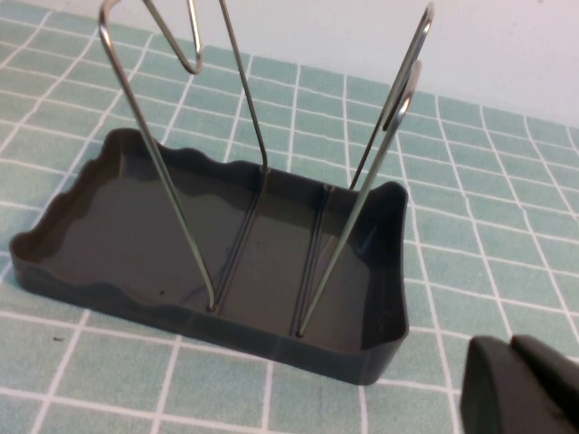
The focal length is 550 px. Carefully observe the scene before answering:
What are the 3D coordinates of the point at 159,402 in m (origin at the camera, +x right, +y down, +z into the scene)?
(-0.064, 0.087, 0.276)

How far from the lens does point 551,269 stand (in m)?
0.446

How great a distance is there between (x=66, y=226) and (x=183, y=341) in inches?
4.33

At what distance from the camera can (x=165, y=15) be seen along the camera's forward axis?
1.916 feet

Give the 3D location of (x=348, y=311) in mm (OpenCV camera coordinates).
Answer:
(39, 53, 352)

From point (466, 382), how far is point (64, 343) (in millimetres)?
232

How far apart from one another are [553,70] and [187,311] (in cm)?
54.1

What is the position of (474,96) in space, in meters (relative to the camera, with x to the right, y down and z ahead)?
(0.221, -0.157, 0.653)

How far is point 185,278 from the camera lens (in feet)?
1.114

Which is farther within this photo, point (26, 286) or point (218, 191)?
point (218, 191)

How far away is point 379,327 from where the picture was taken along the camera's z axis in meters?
0.335

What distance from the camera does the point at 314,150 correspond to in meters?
0.498

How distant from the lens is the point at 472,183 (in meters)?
0.521

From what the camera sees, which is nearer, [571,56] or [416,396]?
[416,396]

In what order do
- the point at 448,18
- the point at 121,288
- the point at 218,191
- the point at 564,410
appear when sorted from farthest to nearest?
the point at 448,18
the point at 218,191
the point at 121,288
the point at 564,410

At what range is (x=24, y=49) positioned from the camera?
496 mm

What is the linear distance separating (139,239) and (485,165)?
360 mm

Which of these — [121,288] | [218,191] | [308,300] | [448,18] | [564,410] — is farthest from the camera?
[448,18]

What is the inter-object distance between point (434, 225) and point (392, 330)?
16.5cm

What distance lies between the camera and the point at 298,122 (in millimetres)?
529

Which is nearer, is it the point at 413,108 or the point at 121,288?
the point at 121,288

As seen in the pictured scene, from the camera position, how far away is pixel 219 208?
0.397 meters

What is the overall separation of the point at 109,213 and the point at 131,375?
0.124 meters
